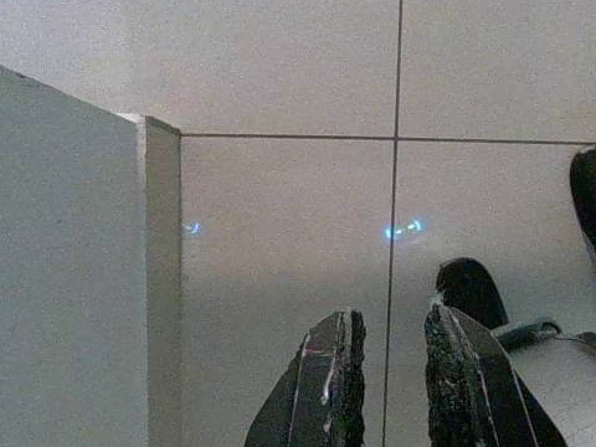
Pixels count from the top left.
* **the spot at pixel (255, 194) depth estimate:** 65 cm
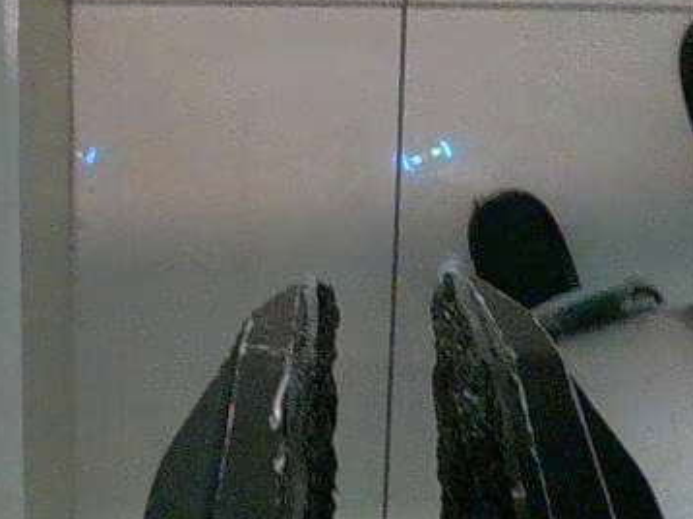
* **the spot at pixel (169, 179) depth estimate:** 64 cm
